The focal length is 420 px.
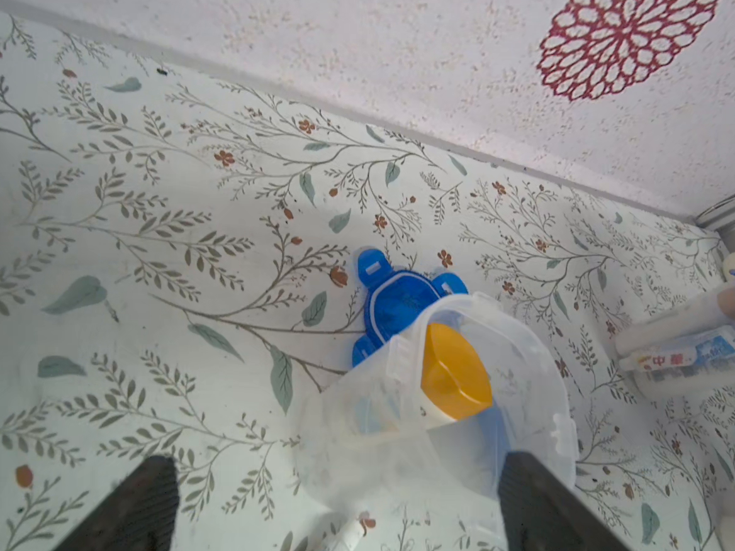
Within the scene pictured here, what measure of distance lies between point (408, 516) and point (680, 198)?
69.3cm

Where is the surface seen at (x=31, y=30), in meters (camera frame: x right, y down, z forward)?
(-0.254, -0.174, 0.295)

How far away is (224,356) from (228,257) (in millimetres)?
65

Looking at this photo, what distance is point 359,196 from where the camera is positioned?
14.59 inches

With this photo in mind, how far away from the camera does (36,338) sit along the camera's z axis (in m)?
0.224

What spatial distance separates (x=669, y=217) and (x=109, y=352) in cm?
79.8

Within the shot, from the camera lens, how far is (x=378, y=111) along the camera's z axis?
0.446 meters

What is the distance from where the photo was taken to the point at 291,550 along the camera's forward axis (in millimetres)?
242

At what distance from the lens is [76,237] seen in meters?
0.252

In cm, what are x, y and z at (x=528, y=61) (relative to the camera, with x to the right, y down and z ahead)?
(16.6, -20.9, 42.8)

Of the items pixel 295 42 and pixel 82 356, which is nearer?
pixel 82 356

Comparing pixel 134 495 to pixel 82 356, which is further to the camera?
pixel 82 356

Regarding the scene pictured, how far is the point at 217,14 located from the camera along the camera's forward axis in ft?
1.087

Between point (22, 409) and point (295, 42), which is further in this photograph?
point (295, 42)

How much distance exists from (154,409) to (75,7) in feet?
0.961

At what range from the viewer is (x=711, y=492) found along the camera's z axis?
0.418 m

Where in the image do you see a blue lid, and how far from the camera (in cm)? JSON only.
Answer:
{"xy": [397, 300], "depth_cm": 33.6}

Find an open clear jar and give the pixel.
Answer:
[435, 404]

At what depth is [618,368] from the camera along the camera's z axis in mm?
433
